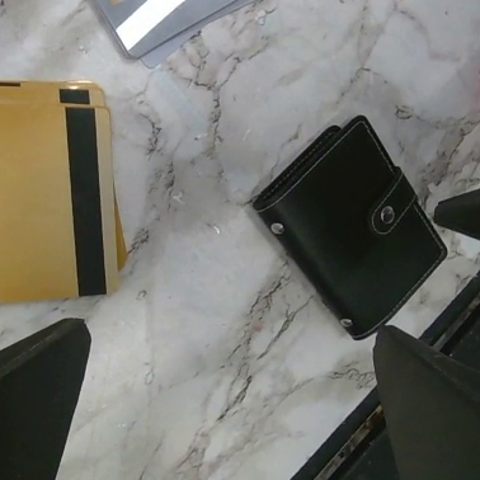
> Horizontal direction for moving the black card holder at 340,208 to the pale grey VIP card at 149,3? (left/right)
left
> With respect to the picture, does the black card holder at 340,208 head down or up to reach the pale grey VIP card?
up
